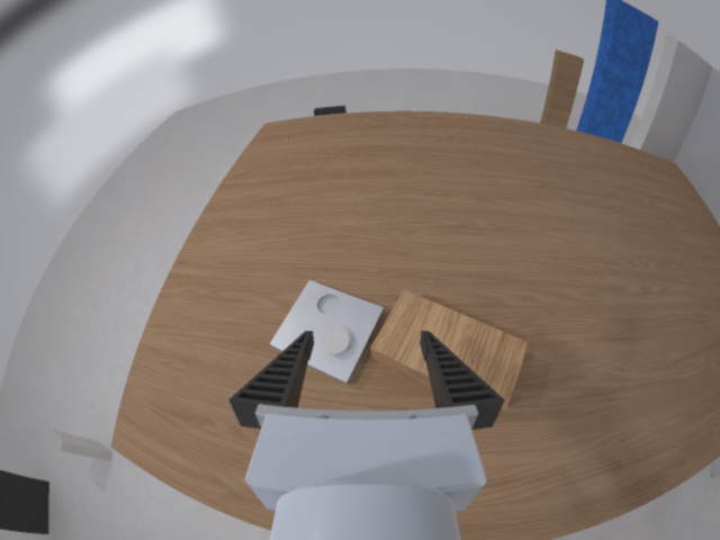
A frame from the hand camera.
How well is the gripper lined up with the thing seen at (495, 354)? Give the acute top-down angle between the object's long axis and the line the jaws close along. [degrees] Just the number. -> 30
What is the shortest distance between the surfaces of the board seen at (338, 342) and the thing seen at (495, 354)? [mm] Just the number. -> 14
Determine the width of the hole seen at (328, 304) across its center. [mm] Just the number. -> 34
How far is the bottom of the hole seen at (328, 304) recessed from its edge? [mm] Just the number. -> 7
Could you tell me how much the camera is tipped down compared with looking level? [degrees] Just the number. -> 55
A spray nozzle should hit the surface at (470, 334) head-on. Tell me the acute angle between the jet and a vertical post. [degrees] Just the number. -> 0
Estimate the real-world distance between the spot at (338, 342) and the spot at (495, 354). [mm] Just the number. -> 206
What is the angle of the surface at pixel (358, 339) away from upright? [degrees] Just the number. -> 90
